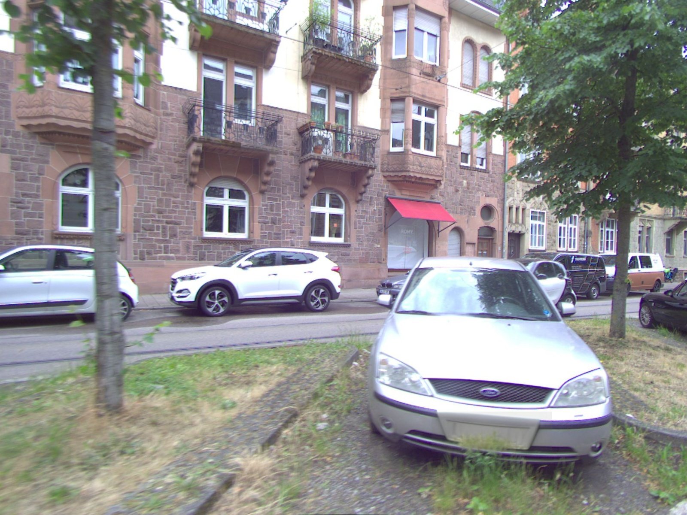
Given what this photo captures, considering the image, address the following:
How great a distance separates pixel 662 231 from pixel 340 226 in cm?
2772

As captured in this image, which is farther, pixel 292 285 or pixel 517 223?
pixel 517 223

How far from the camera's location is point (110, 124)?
9.76ft

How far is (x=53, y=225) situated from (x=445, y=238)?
1490 centimetres

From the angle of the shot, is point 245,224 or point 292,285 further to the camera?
point 245,224

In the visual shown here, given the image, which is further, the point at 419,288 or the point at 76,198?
the point at 76,198

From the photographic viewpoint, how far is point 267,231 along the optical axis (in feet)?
49.6

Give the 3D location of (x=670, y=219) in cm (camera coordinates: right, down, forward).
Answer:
(2279, -254, 2926)

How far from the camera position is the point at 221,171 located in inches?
565

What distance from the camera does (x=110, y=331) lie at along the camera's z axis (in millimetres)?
7443

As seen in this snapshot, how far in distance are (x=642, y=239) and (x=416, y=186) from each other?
2090cm

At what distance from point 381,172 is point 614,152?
11.5 m

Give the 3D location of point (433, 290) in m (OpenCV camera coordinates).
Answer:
(1.09, 0.39, 5.10)

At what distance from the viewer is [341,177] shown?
1657 centimetres

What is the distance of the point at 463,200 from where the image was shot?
19968 millimetres

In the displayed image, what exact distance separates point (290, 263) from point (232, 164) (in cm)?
530

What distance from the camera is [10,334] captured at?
22.6 feet

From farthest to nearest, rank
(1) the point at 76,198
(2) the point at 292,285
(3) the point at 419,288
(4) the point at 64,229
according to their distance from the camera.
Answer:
1. (1) the point at 76,198
2. (4) the point at 64,229
3. (2) the point at 292,285
4. (3) the point at 419,288

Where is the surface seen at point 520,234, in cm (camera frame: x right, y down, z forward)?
(934, -118, 2226)

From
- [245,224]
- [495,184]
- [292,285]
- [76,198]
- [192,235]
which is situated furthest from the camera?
[495,184]

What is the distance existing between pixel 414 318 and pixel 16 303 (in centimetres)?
801

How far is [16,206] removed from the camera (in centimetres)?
1151

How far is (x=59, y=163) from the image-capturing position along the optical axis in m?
11.9
